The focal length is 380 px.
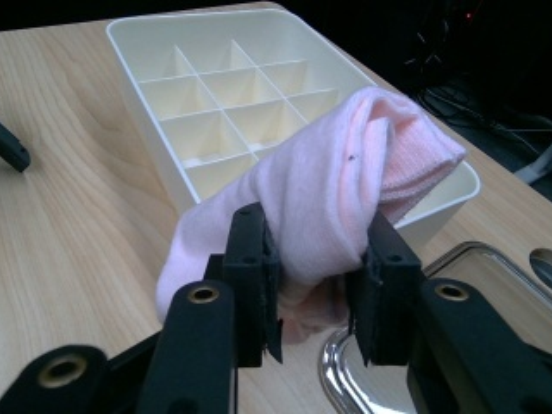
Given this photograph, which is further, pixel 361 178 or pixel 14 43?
pixel 14 43

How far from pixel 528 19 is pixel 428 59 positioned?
35.6 centimetres

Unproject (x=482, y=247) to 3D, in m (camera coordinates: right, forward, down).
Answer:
(0.177, 0.323, 0.035)

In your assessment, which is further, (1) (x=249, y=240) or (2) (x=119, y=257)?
(2) (x=119, y=257)

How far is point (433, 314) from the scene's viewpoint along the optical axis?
62 millimetres

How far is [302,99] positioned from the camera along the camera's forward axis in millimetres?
353

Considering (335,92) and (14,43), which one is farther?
(14,43)

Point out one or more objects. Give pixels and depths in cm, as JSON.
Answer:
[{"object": "white compartment box", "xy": [168, 59], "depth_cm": 36.0}, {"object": "rolled pale pink sock", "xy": [321, 192], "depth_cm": 8.2}]

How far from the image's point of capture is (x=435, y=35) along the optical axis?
4.853ft

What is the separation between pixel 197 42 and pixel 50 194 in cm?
19.4

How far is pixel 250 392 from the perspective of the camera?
0.223 metres

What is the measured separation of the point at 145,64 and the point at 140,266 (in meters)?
0.199

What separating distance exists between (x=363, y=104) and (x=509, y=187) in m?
0.384

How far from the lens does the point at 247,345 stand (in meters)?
0.075

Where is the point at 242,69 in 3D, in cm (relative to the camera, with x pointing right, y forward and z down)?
(-3.2, 35.8, -13.1)

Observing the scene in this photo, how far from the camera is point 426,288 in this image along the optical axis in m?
0.068

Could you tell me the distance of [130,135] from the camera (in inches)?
13.85

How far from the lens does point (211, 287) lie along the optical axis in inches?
2.71
